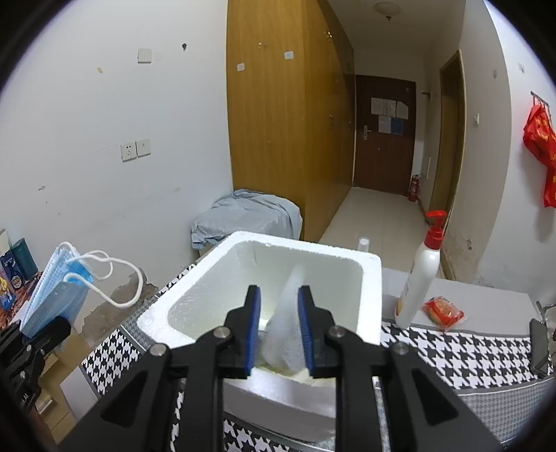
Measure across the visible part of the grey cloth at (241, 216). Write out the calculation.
Actual size ≈ 69.4 cm
Endpoints: (193, 222), (299, 211)
Size in pixels = √((299 - 193)² + (222 - 211)²) = 107 px
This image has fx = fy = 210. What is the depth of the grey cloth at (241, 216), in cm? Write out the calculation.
Distance = focal length × actual size / size in pixels = 210 × 69.4 / 107 = 136.2 cm
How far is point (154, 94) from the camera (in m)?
0.790
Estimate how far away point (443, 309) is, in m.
0.285
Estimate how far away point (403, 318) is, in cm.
28.7
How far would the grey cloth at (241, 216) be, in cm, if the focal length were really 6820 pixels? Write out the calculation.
Distance = focal length × actual size / size in pixels = 6820 × 69.4 / 107 = 4423.4 cm
